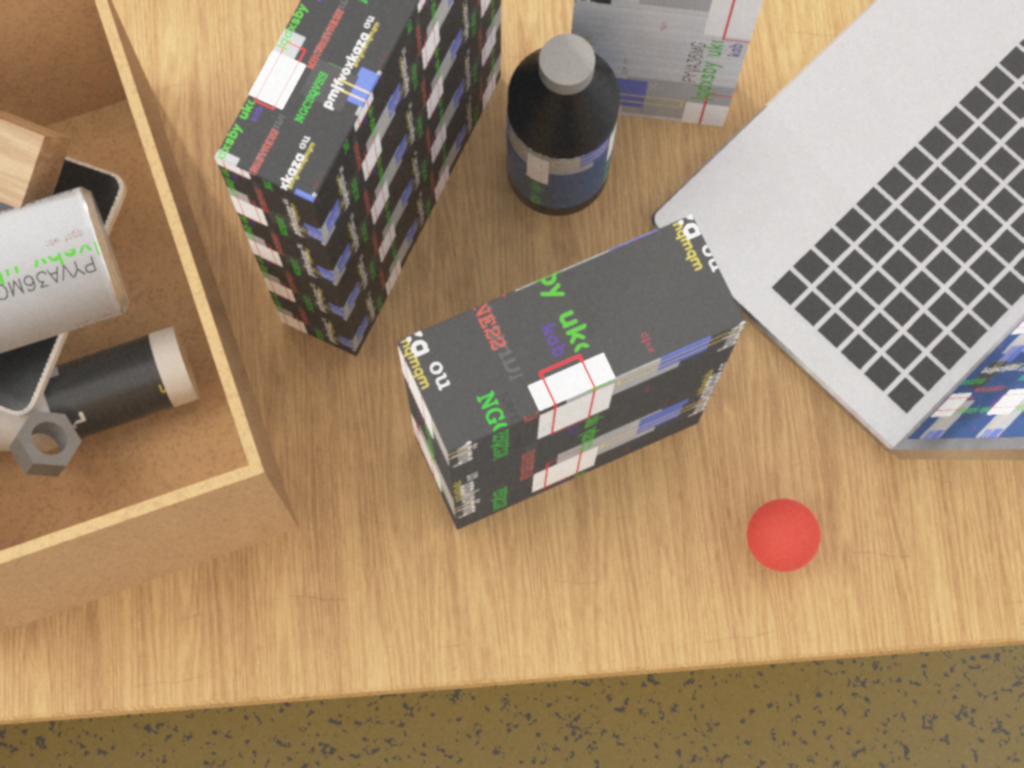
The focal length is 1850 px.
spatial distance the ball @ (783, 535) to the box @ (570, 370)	22.7 cm
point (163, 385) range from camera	107.4 cm
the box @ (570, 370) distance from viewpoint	89.4 cm
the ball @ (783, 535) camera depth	105.8 cm
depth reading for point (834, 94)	115.6 cm
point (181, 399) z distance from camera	108.6 cm
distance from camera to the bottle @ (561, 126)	102.6 cm
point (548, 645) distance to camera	108.4 cm
